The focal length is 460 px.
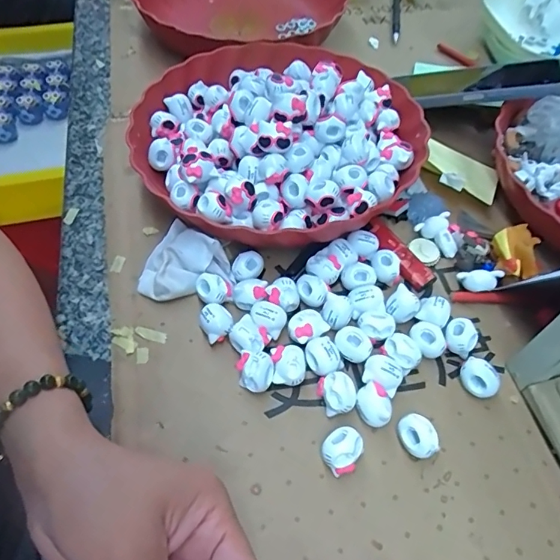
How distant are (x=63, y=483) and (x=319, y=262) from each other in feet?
0.69

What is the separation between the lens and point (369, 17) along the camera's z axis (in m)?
0.59

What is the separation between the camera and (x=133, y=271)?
0.35 metres

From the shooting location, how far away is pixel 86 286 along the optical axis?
351 millimetres

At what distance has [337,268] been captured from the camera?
1.116 feet

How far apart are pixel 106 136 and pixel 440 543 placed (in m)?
0.43

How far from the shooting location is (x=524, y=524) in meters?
0.27

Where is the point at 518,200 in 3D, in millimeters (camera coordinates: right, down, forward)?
(195, -65, 380)

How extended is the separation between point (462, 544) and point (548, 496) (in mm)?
64

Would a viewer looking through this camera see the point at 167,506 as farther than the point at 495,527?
No

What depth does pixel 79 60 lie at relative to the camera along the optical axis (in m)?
0.53

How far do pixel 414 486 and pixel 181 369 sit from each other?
0.16 metres

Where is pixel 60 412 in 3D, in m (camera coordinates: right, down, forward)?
(-0.111, 0.067, 0.235)

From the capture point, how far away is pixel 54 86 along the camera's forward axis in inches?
32.89

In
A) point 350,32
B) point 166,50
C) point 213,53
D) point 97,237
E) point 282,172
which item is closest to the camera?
point 282,172

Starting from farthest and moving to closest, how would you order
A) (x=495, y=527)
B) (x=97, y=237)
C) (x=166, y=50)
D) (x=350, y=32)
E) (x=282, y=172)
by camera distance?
(x=350, y=32)
(x=166, y=50)
(x=97, y=237)
(x=282, y=172)
(x=495, y=527)

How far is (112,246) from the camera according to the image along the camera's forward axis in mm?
371

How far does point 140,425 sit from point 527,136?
407 millimetres

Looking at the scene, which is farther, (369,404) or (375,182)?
(375,182)

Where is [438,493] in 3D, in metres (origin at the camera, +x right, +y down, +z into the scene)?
(0.093, 0.126, 0.273)

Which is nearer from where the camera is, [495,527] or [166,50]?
[495,527]

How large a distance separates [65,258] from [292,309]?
18.5 cm

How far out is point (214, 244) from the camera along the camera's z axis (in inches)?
12.80
